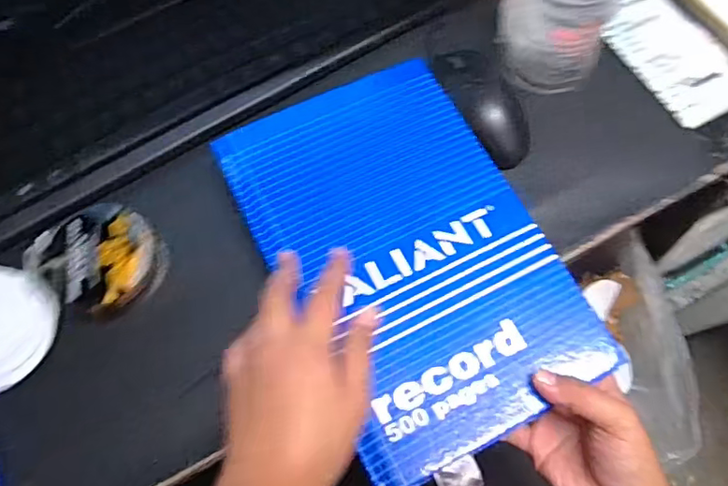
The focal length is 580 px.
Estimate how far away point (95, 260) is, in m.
0.40
